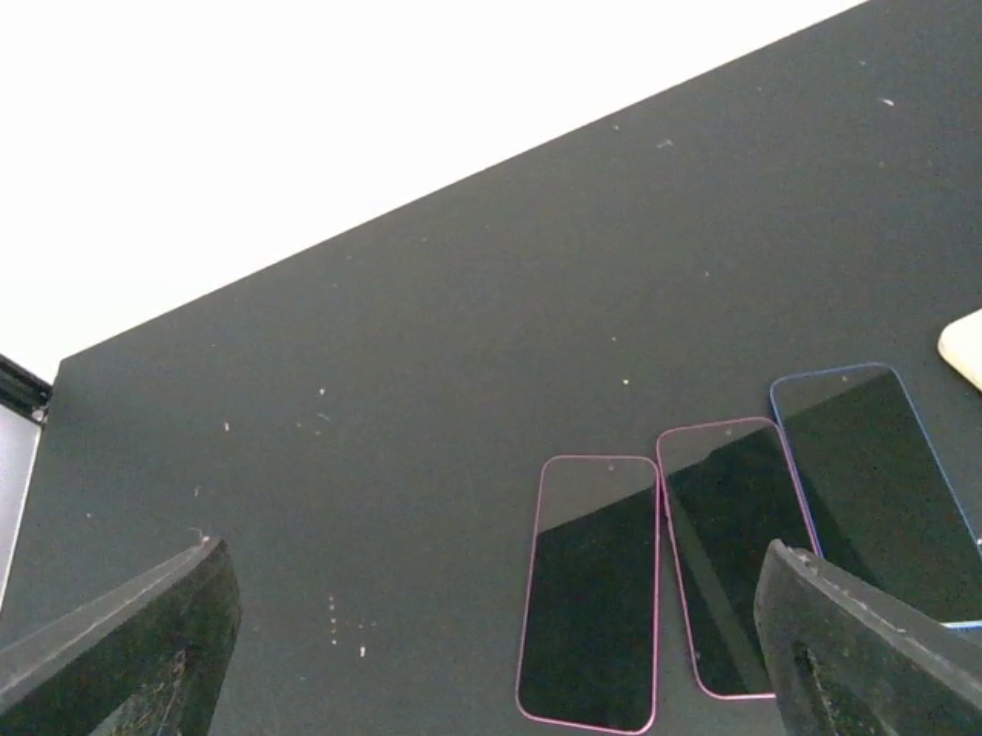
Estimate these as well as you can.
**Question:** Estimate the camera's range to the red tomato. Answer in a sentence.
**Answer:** This photo doesn't show any red tomato.

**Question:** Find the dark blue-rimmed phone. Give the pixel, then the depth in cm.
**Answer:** 878,468, 32.2 cm

